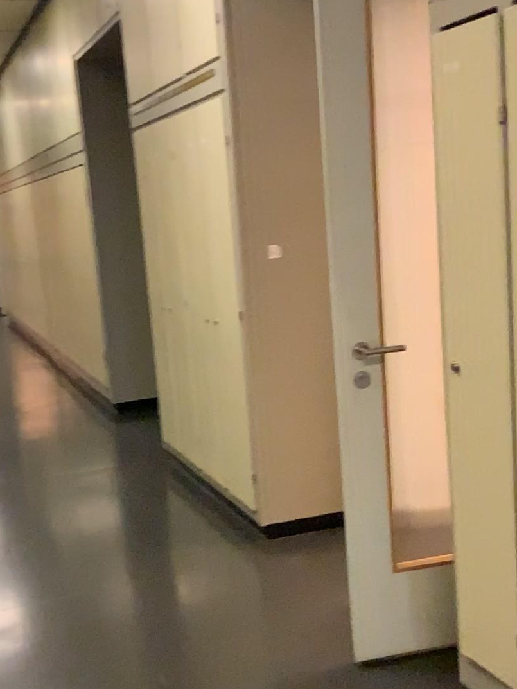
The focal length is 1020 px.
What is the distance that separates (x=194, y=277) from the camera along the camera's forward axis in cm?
447

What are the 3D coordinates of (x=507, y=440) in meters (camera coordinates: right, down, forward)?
(0.58, 0.22, 2.39)

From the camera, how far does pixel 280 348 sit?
4229mm

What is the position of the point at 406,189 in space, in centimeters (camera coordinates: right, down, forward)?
(45, -47, 319)

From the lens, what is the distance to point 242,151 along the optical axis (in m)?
4.06

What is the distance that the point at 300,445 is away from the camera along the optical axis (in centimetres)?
430

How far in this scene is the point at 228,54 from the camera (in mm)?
3943

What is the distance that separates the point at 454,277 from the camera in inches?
98.5

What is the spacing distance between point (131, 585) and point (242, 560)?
0.47 metres

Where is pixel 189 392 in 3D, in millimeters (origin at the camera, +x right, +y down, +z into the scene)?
(-327, 227, 4827)

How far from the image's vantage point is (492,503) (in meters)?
2.42

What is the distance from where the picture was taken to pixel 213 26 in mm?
3900

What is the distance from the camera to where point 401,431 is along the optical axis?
2.93 meters
